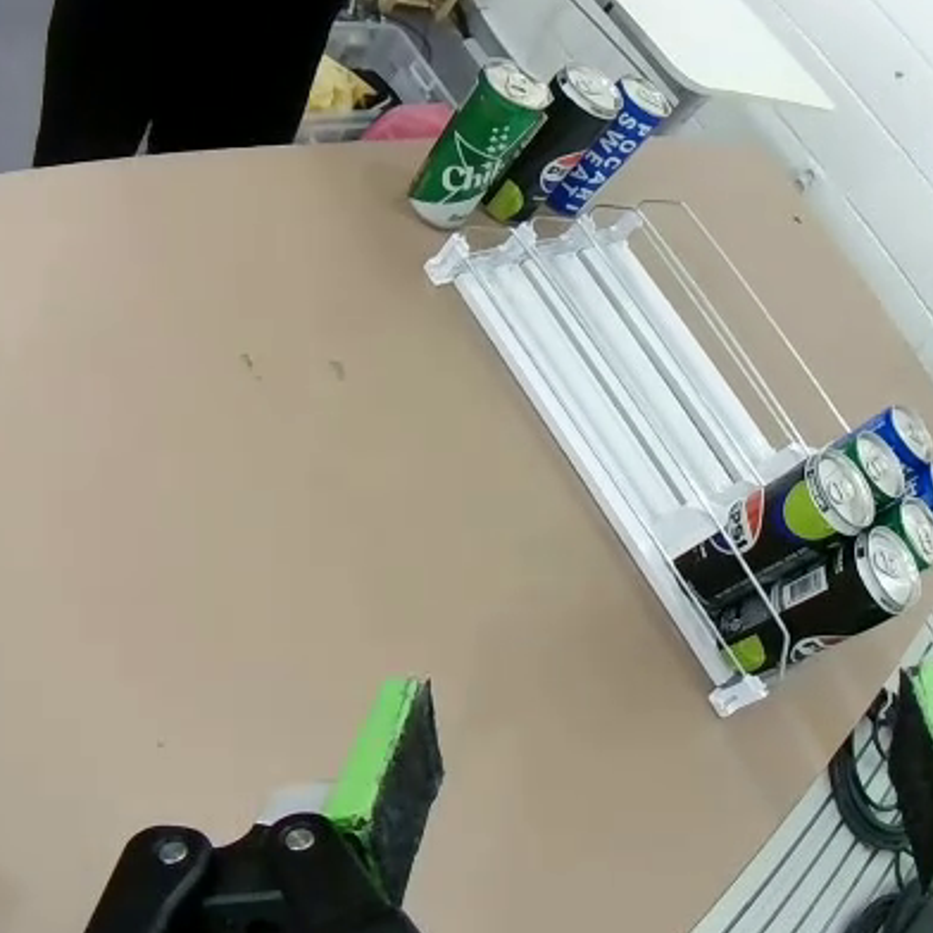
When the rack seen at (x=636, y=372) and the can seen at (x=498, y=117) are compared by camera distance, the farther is the rack.
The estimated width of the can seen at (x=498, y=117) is 0.049 m.
